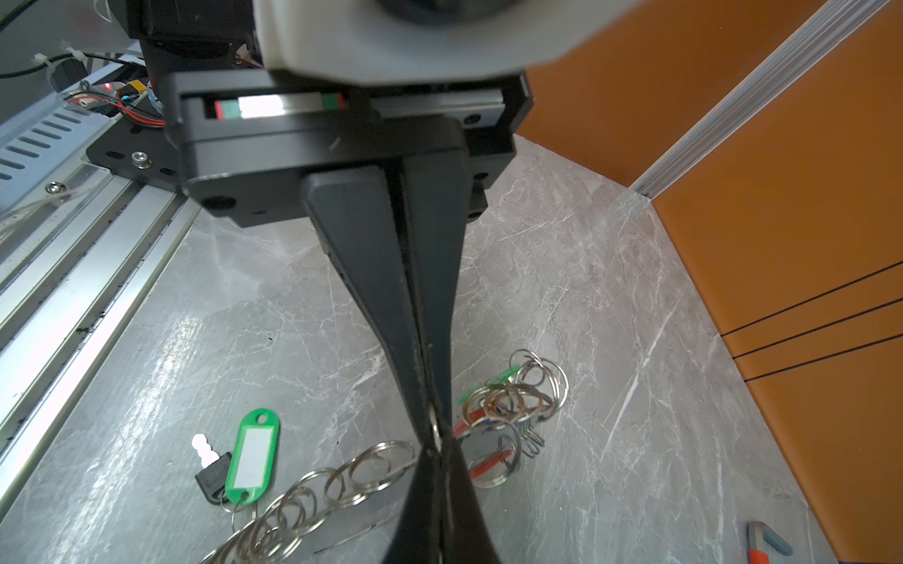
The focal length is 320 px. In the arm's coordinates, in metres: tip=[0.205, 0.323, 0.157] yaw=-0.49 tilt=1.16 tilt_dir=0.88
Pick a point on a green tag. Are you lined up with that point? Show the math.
Green tag: at (254, 456)
Spot straight below the gripper: (342, 492)
Offset right in the image ≈ -0.055 m
Offset up in the image ≈ 0.016 m
Image right, in the arm's axes = (cos(yaw), sin(yaw)) = (cos(-0.49), sin(-0.49)) = (0.882, -0.471)
Image up, in the arm's axes = (-sin(yaw), cos(yaw)) = (0.471, 0.882)
Move = offset right * image right + offset up * image up = -0.055 * (0.882, -0.471) + 0.016 * (0.471, 0.882) = (-0.041, 0.040) m
Target = tip + move = (0.205, 0.323) + (-0.041, 0.040) = (0.164, 0.363) m
Length of the move = sqrt((-0.041)^2 + 0.040^2) = 0.057 m
Lined up (within 0.02 m)? 0.057 >= 0.02, so no
